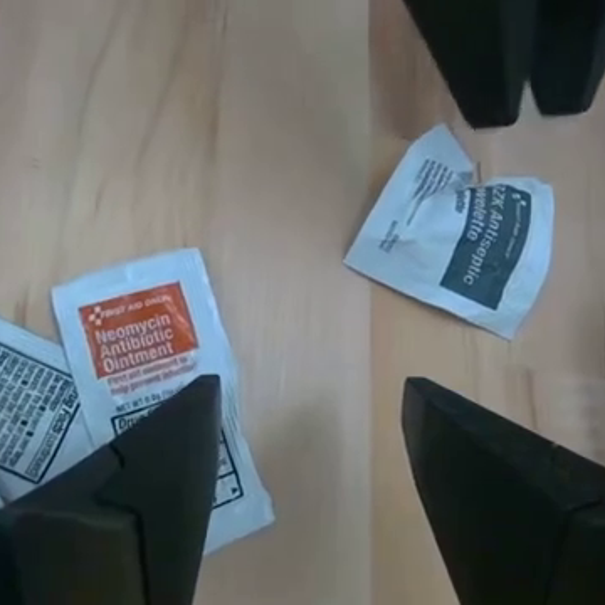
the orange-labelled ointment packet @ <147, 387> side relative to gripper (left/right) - left
